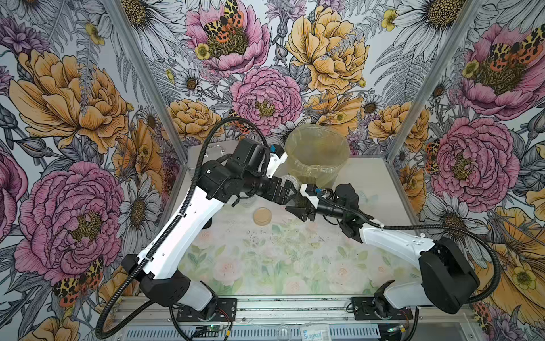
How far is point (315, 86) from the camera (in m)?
0.962
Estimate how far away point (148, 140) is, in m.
0.940
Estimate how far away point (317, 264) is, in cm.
86.2
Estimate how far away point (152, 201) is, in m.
0.963
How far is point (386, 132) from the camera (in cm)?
115.5
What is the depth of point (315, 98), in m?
1.004
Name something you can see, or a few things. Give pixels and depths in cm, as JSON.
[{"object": "peeled foil seal disc", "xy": [285, 242], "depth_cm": 91.6}, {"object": "loose beige lid", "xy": [262, 216], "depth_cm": 99.6}, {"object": "yellow bin liner bag", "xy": [316, 153], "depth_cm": 102.3}]
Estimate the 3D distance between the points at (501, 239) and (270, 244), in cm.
76.3
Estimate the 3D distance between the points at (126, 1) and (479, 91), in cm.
122.6
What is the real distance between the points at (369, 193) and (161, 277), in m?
0.958
